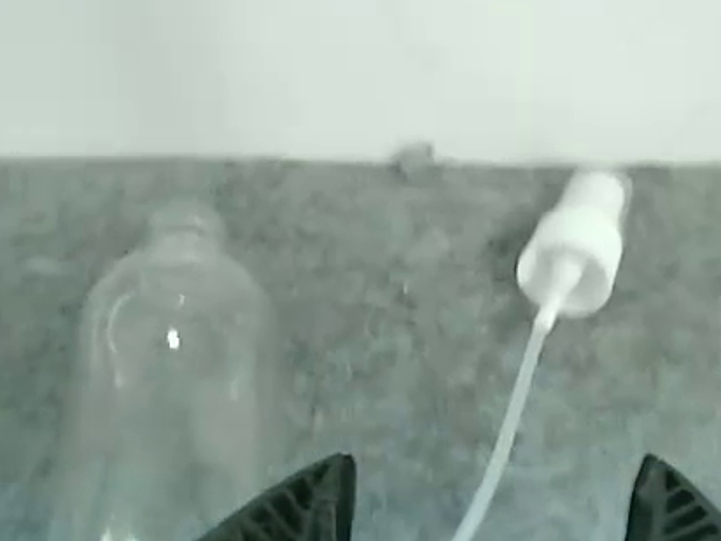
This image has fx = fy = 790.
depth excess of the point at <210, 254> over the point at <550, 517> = 5cm
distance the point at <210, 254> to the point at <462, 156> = 8cm
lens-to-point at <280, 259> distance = 22cm
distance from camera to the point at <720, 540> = 10cm
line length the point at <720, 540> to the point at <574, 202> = 13cm
